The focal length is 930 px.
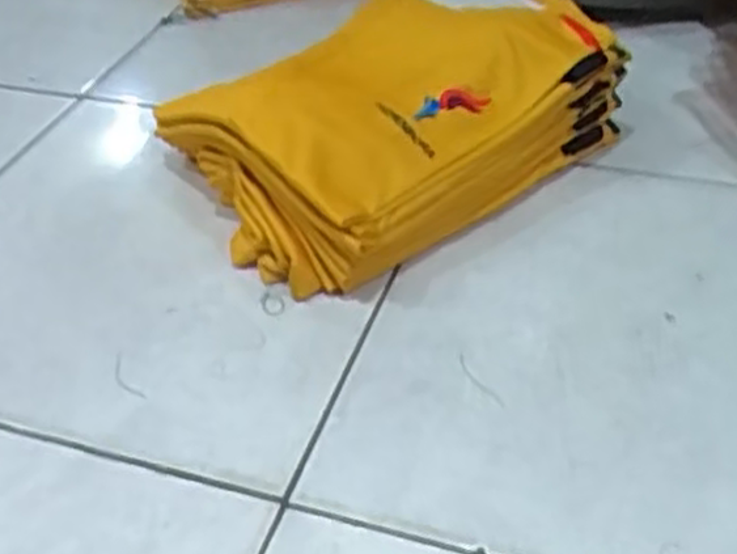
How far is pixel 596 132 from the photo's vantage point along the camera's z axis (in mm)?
822

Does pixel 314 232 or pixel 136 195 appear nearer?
pixel 314 232

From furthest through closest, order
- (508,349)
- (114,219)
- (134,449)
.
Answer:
(114,219) > (508,349) > (134,449)

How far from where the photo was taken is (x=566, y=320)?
0.685 metres

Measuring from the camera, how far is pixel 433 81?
79.4 centimetres

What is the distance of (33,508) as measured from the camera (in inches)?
22.86

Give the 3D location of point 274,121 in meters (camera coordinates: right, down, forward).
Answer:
(-0.075, -0.124, 0.741)

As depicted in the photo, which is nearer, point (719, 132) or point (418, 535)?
point (418, 535)

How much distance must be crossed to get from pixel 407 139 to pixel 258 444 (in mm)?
268

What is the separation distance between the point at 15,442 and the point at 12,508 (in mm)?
59

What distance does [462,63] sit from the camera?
0.779 metres

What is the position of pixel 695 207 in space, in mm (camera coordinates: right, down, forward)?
(266, -56, 761)

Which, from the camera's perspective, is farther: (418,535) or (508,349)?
(508,349)

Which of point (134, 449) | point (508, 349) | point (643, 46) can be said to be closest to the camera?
point (134, 449)

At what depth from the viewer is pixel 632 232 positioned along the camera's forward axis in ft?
2.434

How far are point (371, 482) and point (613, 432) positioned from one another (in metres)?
0.161

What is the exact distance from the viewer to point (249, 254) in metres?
0.740

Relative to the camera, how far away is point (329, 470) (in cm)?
59.4

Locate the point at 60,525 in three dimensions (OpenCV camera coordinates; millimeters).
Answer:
(-188, 152, 572)

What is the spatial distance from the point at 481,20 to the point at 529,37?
0.146ft

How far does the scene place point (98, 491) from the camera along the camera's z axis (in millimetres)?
592

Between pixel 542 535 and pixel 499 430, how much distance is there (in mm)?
82

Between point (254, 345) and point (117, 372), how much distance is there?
0.100 meters
